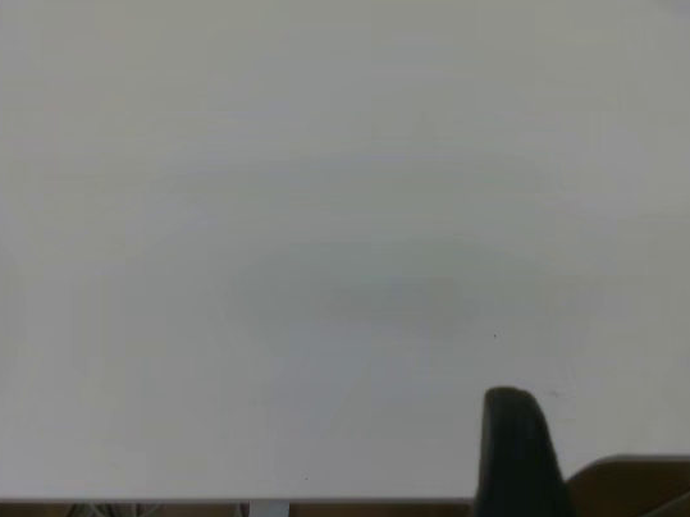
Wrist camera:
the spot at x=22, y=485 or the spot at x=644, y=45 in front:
The spot at x=22, y=485
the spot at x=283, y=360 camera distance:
503 mm
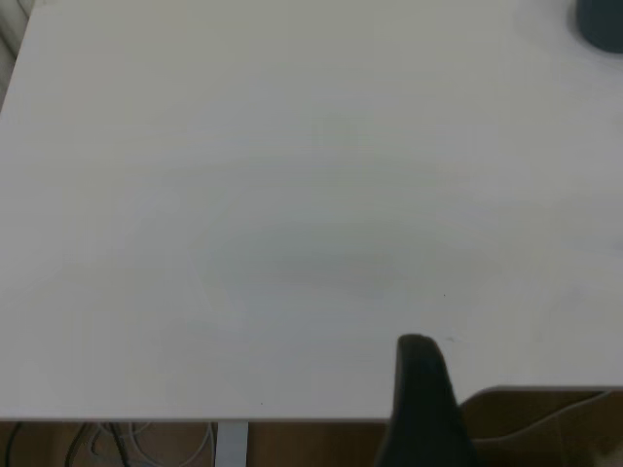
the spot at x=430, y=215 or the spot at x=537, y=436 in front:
The spot at x=430, y=215
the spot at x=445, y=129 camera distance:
567 mm
